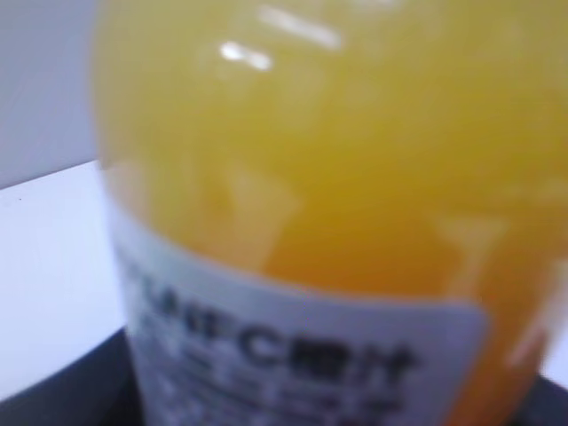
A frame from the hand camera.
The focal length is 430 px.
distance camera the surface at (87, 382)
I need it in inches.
2.9 in
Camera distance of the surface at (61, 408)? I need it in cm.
6.4 cm
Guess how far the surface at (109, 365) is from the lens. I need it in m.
0.078 m
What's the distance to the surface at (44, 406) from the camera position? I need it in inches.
2.5 in
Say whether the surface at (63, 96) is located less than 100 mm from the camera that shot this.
no
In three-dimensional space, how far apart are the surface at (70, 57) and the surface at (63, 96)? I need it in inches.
1.0 in
